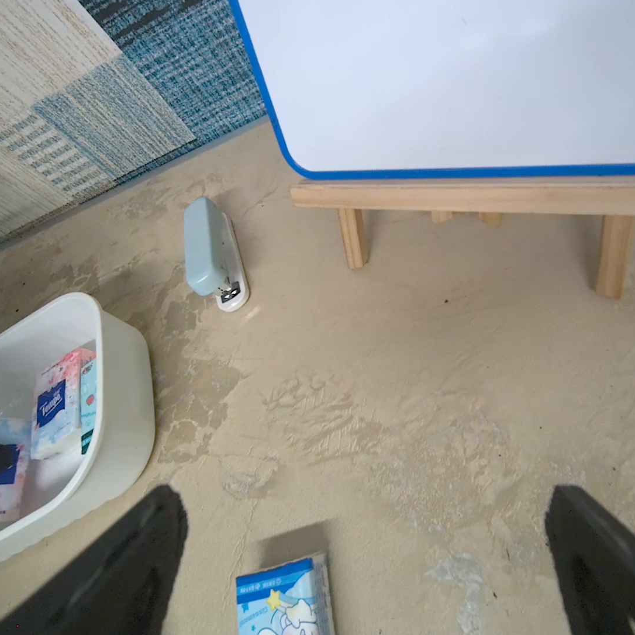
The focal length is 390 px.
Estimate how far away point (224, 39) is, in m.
0.412
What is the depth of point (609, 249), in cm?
23.1
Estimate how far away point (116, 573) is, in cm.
7.2
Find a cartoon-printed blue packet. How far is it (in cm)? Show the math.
Location: (283, 603)
Edges: (236, 600), (329, 596)
Size in pixels = √((329 − 236)² + (600 − 596)²) = 93 px
True size ≈ 5.6 cm
Depth = focal length × true size / size in pixels = 390 × 5.6 / 93 = 23.5 cm
